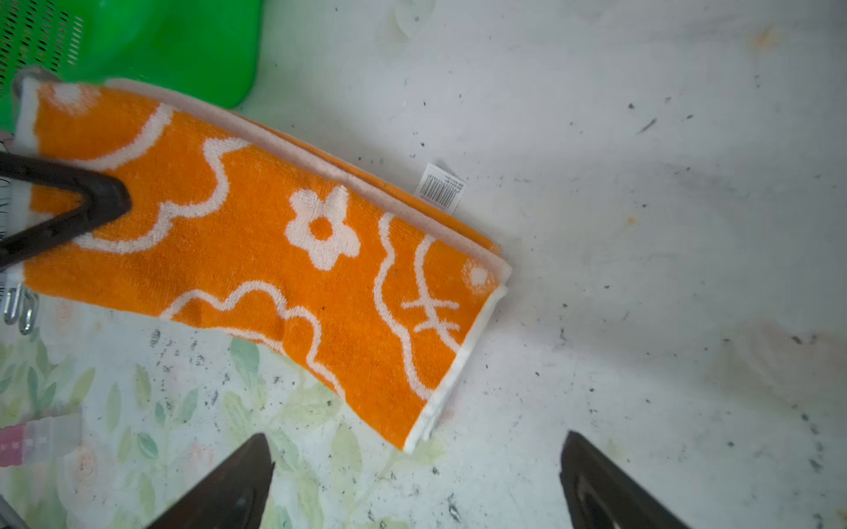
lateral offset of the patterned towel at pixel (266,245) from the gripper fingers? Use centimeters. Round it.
left 8
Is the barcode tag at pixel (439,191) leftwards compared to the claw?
no
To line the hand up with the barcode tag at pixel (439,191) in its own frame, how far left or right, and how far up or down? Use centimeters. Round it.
right 2, then up 5
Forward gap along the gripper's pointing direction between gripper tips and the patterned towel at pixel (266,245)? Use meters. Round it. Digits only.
0.10
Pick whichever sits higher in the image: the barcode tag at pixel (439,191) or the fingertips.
the barcode tag at pixel (439,191)
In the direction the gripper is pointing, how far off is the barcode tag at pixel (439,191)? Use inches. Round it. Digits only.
6
